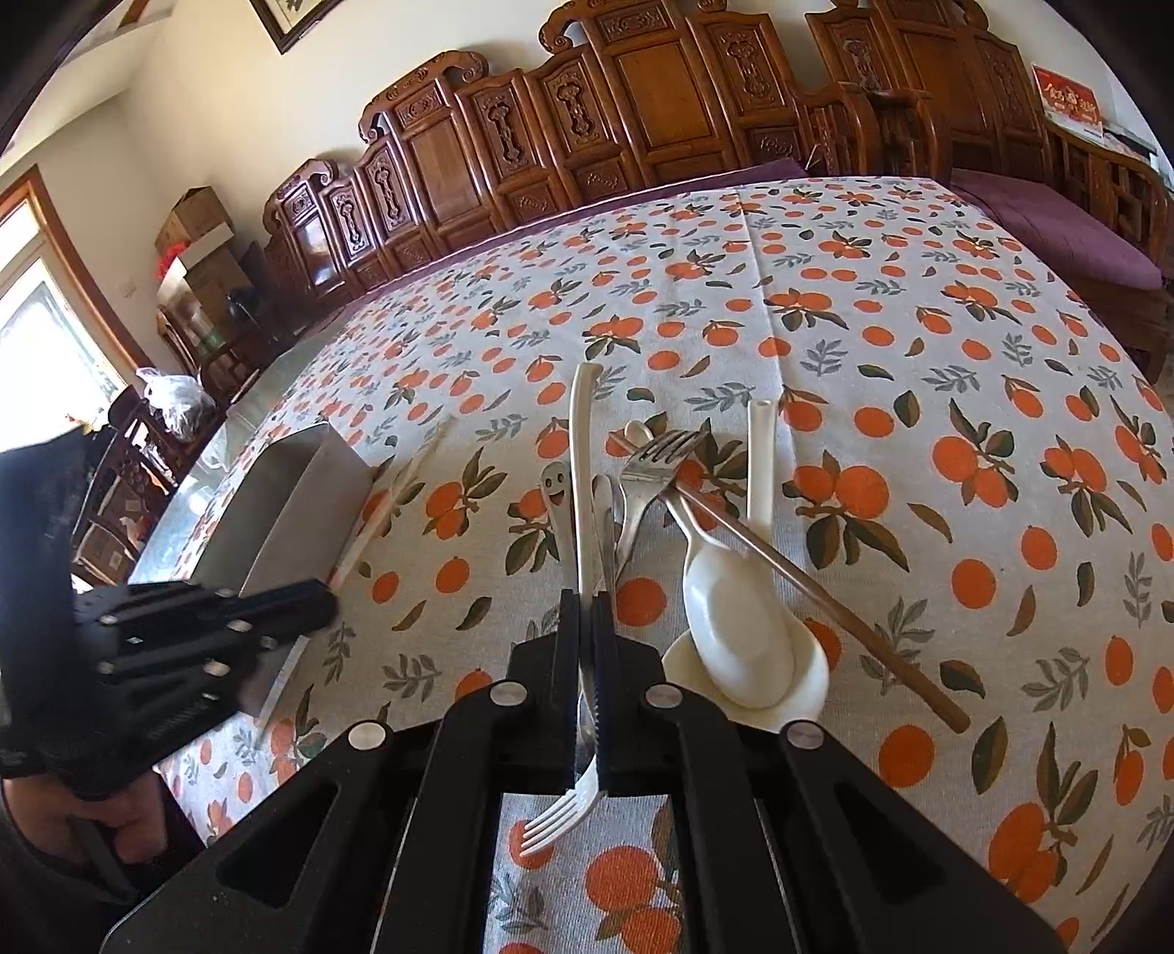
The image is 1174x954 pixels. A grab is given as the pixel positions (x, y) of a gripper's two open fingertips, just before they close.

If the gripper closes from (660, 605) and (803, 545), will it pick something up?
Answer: Yes

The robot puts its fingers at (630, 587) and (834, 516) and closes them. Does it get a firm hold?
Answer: Yes

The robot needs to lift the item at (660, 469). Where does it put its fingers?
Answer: [[655, 544], [808, 493]]

